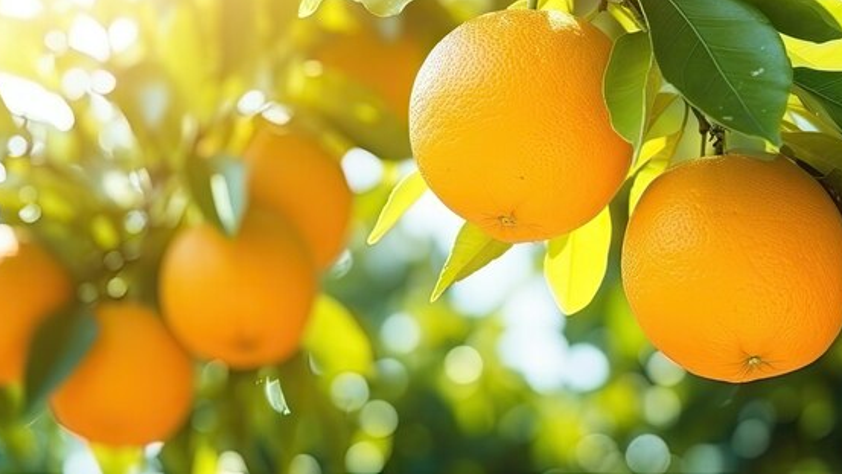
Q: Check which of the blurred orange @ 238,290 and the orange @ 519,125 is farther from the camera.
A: The blurred orange.
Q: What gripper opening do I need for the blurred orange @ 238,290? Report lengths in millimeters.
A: 78 mm.
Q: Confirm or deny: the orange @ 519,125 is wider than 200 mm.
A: No.
